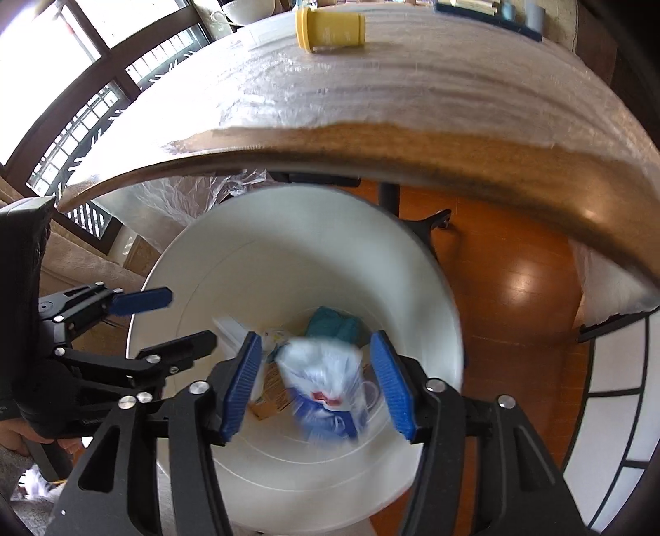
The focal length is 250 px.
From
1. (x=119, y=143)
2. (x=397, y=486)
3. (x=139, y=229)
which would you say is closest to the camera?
(x=397, y=486)

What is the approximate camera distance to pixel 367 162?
0.073 m

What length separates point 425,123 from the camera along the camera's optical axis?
68 mm

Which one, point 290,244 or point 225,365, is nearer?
point 225,365

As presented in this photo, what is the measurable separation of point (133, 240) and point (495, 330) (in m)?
1.477

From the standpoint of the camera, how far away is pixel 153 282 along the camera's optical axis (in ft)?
0.714

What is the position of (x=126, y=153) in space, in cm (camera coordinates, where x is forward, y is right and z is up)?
(13.6, -14.6, 9.5)

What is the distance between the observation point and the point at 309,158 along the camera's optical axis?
80 mm

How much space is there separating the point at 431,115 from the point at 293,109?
55 millimetres

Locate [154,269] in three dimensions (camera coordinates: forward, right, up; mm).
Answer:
(217, -162, 9)

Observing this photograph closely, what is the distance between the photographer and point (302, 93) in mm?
93

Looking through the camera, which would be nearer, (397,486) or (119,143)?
(397,486)

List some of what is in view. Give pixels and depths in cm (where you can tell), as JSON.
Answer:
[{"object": "counter", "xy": [411, 103], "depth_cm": 7.4}, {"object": "yellow cup", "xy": [331, 30]}, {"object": "blurred blue-and-white plastic packet", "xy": [326, 392]}]

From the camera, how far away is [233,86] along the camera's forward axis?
0.122 metres

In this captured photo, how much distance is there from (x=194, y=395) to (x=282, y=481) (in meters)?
0.183

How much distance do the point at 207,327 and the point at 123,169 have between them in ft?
0.678

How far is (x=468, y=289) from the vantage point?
79.8 cm

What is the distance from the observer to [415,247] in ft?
0.485
